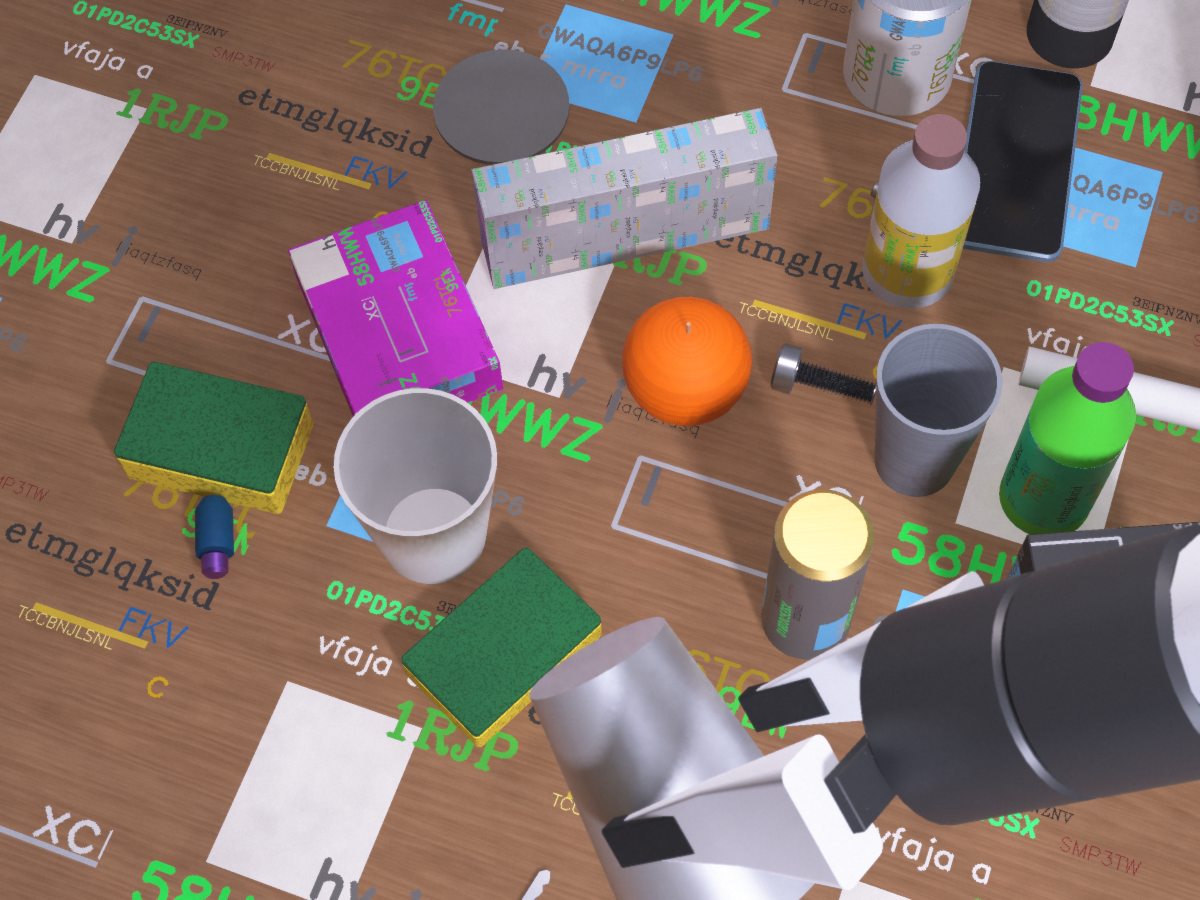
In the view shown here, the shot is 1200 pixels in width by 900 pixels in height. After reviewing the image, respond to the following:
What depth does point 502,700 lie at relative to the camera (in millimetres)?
1102

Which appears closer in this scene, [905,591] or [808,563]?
[808,563]

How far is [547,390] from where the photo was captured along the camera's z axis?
1.218 meters

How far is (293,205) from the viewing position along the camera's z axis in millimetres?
1281

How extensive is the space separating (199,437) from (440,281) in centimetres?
17.8

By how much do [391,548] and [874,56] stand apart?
456 mm

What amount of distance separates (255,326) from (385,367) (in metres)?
0.111

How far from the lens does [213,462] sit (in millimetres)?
1159

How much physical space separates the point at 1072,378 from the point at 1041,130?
0.998 ft

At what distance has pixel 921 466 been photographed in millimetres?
1130

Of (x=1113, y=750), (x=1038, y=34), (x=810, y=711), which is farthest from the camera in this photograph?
(x=1038, y=34)

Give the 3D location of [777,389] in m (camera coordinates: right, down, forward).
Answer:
(0.110, -0.038, 1.200)

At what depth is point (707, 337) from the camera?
1.150 metres

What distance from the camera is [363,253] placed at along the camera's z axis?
1.219 m

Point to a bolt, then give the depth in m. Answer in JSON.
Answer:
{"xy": [816, 376], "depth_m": 1.197}

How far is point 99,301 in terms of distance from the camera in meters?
1.251

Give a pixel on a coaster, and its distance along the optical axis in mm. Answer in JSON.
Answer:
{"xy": [501, 106], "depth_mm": 1307}

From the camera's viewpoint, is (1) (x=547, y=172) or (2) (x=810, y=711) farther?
(1) (x=547, y=172)

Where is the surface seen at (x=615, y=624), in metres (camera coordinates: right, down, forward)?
(0.009, 0.104, 1.149)
